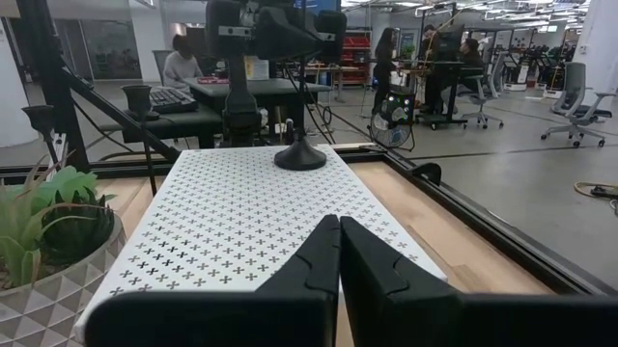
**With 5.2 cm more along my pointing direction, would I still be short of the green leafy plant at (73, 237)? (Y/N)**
Y

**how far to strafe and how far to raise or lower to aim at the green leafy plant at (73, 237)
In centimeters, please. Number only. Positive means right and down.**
(-18.9, 7.1)

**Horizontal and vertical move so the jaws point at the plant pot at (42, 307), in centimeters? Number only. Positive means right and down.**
(-19.8, 10.8)

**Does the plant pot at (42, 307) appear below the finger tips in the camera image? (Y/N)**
Y

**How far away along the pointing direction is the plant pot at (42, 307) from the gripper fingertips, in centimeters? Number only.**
7.4

